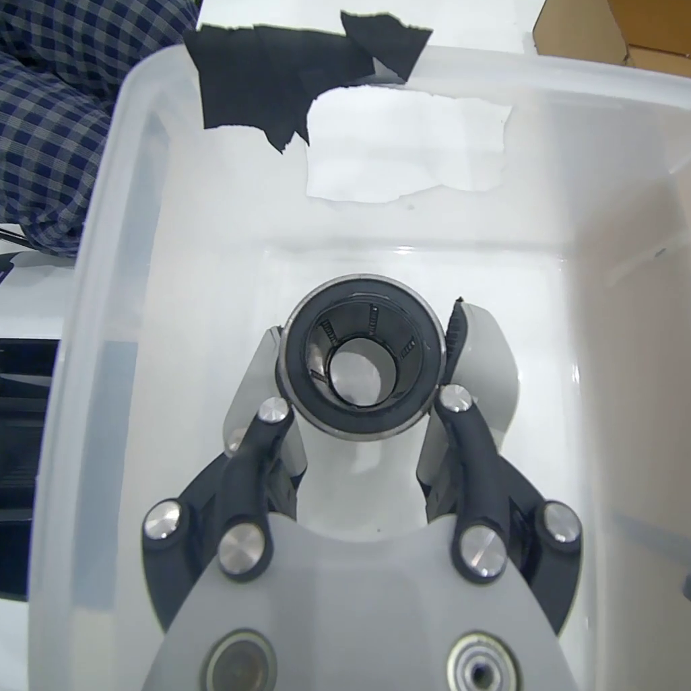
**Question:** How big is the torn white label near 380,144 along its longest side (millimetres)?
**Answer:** Approximately 70 mm

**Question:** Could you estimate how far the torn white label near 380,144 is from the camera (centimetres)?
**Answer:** Approximately 11.3 cm

